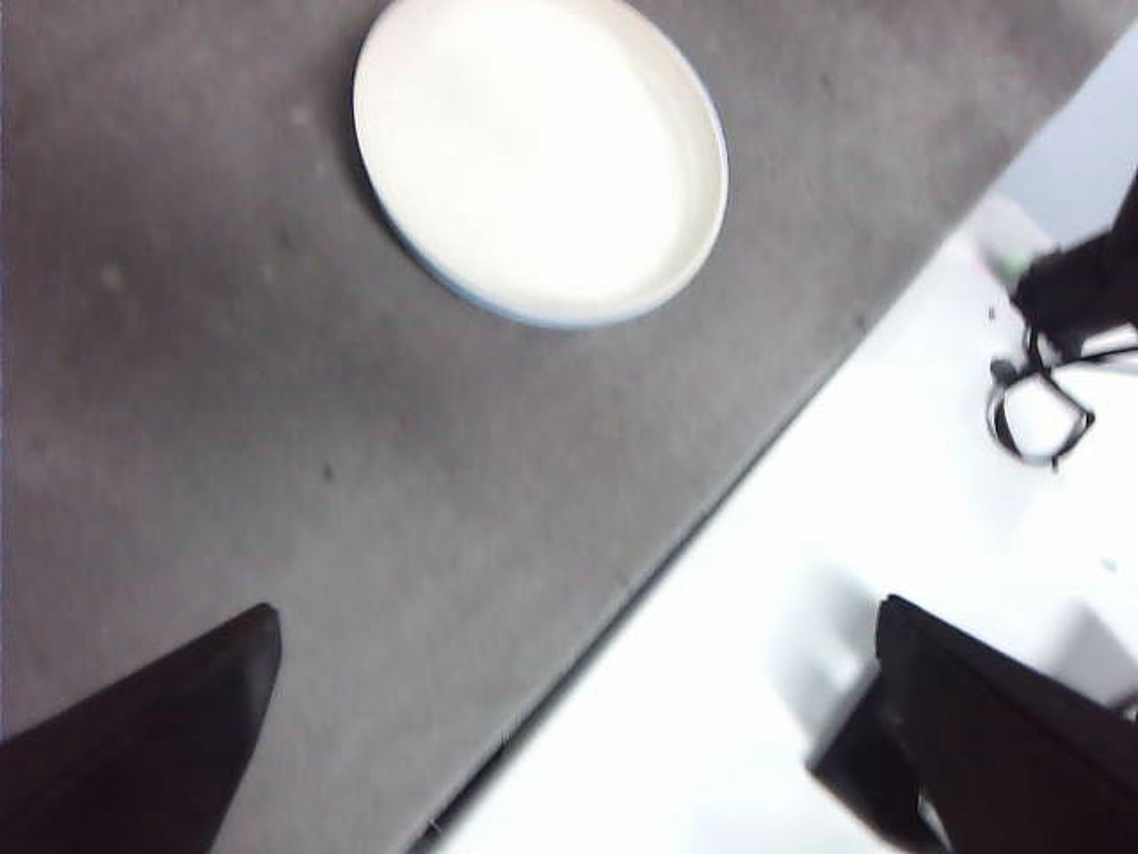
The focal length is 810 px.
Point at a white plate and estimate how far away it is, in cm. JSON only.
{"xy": [541, 155], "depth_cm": 44.5}
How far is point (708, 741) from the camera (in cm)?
41.6
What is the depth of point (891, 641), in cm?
11.5
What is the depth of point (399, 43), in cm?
41.4
